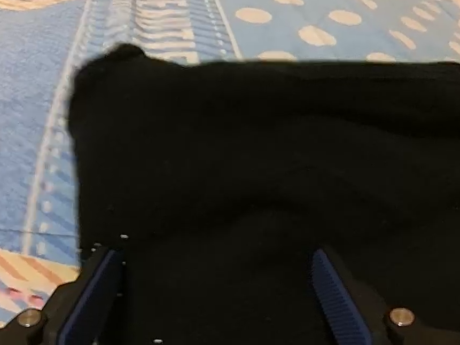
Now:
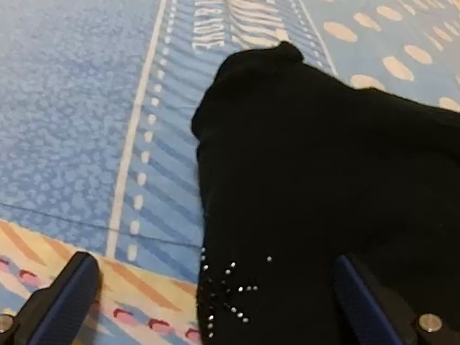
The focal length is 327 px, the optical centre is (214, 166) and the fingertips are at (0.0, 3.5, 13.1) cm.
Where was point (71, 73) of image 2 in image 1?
[1, 111]
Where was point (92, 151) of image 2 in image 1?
[14, 172]
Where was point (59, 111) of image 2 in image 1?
out of view
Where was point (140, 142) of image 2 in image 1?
[49, 158]
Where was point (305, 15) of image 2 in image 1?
[217, 8]
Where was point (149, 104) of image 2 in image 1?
[57, 124]
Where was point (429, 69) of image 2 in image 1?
[356, 29]
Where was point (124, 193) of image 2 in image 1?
[36, 201]
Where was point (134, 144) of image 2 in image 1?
[45, 160]
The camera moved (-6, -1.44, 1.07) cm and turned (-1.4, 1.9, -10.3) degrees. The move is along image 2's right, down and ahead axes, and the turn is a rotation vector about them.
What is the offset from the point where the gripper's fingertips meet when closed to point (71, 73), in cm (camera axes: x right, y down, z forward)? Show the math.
In image 1: (1, 111)
Lens distortion: too large to triangulate
Estimated depth ≈ 16.9 cm
Right of the camera ≈ -8.1 cm
Down from the camera ≈ -5.3 cm
Offset = (right, down, depth) - fingertips = (-8.1, -5.3, 16.9) - (0.0, 3.5, 13.1) = (-8.1, -8.8, 3.8) cm
Between the fingers? no
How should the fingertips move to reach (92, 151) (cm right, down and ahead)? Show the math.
In image 1: (14, 172)
Lens distortion: too large to triangulate
Estimated depth ≈ 14.5 cm
Right of the camera ≈ -5.7 cm
Down from the camera ≈ -0.7 cm
Offset = (right, down, depth) - fingertips = (-5.7, -0.7, 14.5) - (0.0, 3.5, 13.1) = (-5.7, -4.2, 1.4) cm
Between the fingers? no
